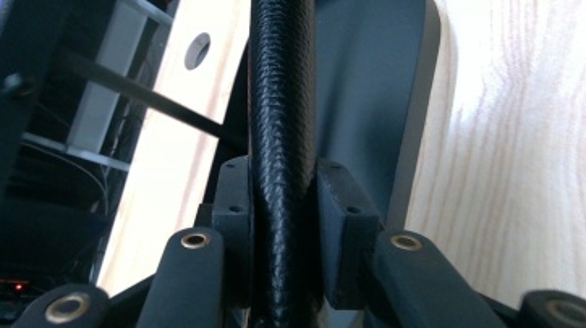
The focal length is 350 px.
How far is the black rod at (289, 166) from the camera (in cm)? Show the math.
Physical size ≈ 1.7 cm
Edges: (251, 166), (313, 166)
Size in pixels = 313 − 251 = 62 px
Distance from the camera = focal length × physical size ÷ size in pixels = 350 × 1.7 ÷ 62 = 9.6 cm
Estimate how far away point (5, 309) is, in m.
1.558
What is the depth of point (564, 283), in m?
0.154
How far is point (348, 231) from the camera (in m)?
0.076
